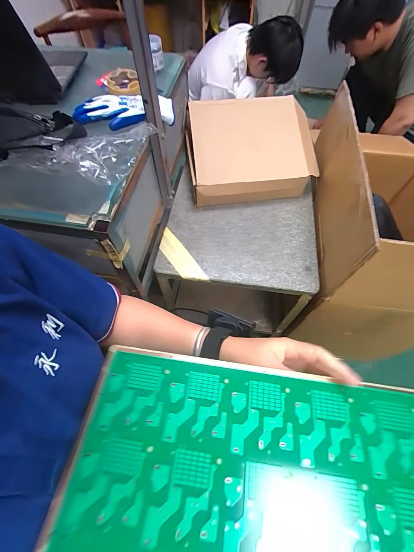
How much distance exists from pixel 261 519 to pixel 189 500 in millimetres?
59

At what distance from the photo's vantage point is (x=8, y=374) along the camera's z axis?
0.664ft

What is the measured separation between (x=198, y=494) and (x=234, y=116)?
83.8 centimetres

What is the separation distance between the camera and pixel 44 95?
0.548 meters

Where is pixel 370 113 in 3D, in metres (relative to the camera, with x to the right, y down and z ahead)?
(0.799, -0.798, 1.219)

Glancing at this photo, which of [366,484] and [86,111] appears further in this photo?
[86,111]

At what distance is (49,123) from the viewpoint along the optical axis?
1.622 feet

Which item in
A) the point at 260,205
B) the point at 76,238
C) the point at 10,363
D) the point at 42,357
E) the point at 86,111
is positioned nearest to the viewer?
the point at 10,363

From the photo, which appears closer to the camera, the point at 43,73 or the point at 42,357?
the point at 42,357

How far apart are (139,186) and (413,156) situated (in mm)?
902

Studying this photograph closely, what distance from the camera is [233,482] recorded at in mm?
211

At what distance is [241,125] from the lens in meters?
0.755

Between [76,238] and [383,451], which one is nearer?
[383,451]

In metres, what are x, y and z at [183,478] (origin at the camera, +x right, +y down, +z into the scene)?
(-0.020, 0.173, 0.213)

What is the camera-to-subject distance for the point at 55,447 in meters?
0.233

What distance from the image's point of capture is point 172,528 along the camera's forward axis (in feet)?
0.639

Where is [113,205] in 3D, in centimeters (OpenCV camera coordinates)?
(-15.7, -11.8, 41.8)

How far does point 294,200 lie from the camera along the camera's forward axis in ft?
2.401

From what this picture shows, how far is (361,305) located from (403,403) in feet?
1.206

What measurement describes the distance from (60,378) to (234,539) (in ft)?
0.655

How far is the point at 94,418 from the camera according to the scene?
23.7cm

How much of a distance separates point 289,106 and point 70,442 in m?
0.836

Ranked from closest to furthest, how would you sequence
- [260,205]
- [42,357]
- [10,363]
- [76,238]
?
[10,363] < [42,357] < [76,238] < [260,205]
